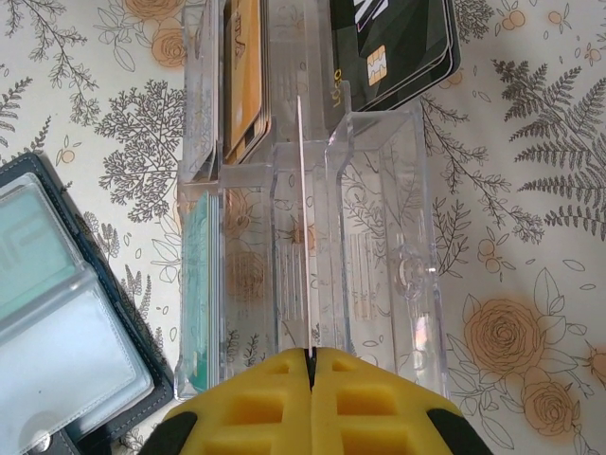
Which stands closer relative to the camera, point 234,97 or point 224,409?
point 224,409

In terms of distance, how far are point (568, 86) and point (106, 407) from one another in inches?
12.36

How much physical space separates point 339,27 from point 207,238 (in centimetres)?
9.6

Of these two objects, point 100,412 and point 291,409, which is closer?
point 291,409

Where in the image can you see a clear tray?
(421, 237)

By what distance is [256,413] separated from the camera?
0.237 feet

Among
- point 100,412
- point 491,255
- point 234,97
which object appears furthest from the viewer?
point 491,255

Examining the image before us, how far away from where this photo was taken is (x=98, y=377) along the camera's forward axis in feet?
0.592

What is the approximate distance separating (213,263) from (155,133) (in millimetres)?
107

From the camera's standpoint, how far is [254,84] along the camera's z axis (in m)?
0.139

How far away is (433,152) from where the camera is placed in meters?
0.215

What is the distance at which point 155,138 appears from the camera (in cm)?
21.4

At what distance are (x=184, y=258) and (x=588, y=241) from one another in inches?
8.83

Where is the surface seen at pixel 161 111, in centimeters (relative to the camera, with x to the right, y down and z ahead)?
(-8.5, -6.8, 21.7)

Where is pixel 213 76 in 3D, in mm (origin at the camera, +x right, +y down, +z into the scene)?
(-40, -66, 161)

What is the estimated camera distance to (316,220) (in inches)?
8.14

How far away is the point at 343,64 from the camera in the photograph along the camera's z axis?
0.443 ft

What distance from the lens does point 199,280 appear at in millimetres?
154
